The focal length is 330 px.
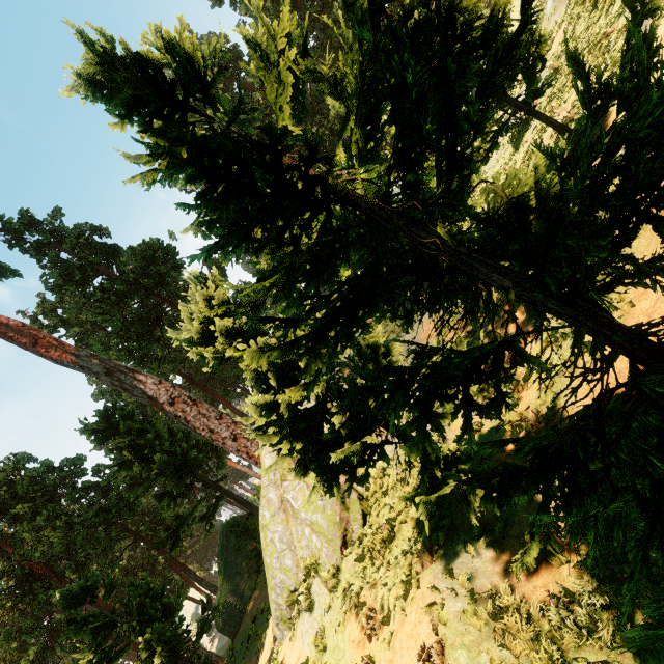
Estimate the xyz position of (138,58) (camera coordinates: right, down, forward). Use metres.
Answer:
(-1.32, -1.87, 2.27)

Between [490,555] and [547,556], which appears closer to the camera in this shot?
[547,556]

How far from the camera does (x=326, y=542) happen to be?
8391mm

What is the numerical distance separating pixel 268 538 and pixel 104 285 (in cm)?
2341

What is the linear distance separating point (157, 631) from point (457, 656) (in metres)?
15.4

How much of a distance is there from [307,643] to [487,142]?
14.6 meters

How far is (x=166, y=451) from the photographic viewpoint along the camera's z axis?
63.1 ft

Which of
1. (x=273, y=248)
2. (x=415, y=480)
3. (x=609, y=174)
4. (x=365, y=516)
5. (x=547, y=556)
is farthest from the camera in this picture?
(x=365, y=516)

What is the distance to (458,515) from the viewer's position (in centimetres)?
611

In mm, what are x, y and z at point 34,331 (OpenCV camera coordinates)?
(-14661, -26, 16375)

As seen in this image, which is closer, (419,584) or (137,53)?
(137,53)

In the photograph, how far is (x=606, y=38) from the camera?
1270cm

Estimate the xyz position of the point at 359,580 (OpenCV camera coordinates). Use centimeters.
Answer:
(58, 522, 697)

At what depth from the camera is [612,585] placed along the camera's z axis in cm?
327

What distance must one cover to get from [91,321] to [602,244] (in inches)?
2072

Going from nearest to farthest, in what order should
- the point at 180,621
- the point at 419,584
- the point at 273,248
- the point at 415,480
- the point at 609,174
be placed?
the point at 609,174
the point at 273,248
the point at 419,584
the point at 415,480
the point at 180,621

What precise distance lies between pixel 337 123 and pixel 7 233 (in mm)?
29821

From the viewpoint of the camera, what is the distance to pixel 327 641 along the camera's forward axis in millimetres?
7223

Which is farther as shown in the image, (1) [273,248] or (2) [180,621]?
(2) [180,621]

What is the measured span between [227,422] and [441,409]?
11.2 meters

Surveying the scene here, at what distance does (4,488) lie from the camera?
26328mm

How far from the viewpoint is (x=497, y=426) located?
288 inches

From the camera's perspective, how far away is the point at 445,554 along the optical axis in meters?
5.48
